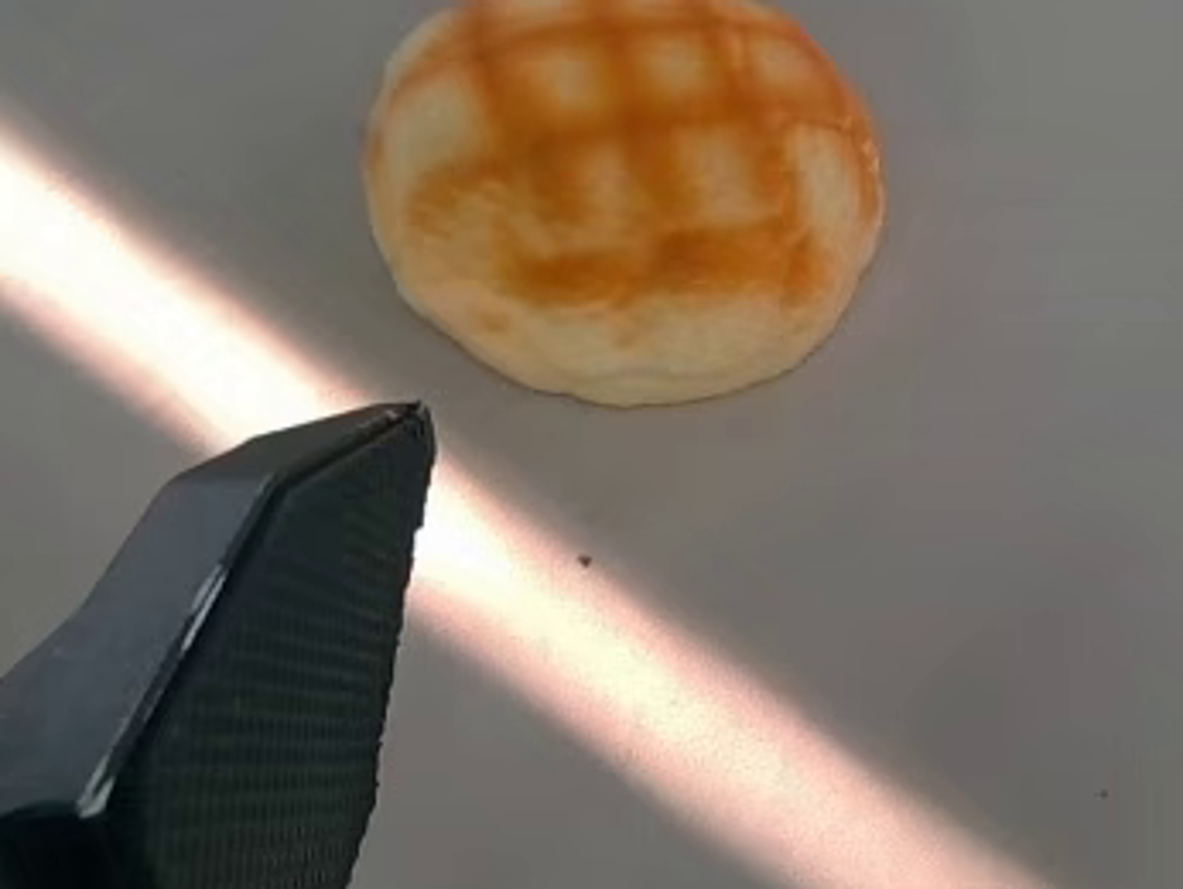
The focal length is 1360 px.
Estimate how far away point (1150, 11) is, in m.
0.349
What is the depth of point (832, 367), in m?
0.254
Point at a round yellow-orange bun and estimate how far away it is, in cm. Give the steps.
Pixel: (623, 182)
Edge pixels: (373, 107), (865, 263)
Span in the image = sqrt((865 - 373)^2 + (263 - 107)^2) = 516 px
Actual span ≈ 9.1 cm
Depth = focal length * actual span / span in the image = 1360 * 9.1 / 516 = 24.0 cm
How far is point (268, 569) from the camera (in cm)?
7.3
